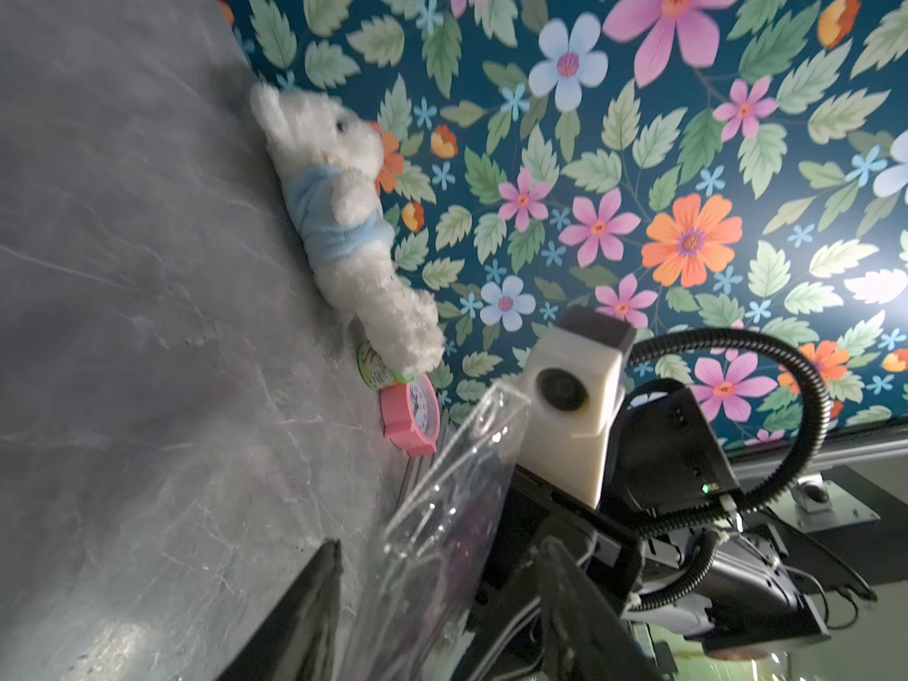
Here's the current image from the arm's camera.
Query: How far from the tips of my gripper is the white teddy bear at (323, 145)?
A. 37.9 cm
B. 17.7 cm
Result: A
